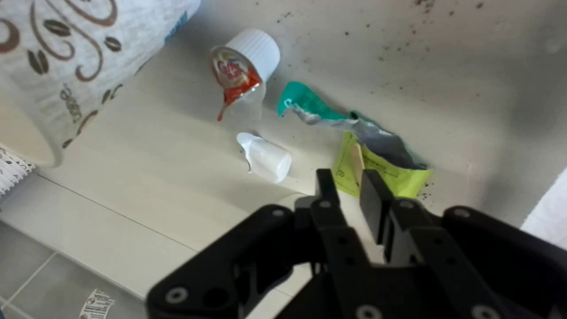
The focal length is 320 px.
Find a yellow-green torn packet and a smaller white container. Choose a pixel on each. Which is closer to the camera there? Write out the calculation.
Yellow-green torn packet: pixel (404, 180), depth ≈ 19.7 cm
Smaller white container: pixel (268, 158), depth ≈ 23.7 cm
Depths: 19.7 < 23.7
Closer to the camera: yellow-green torn packet
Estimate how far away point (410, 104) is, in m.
0.172
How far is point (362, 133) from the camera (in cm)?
19.9
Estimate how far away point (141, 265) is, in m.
0.543
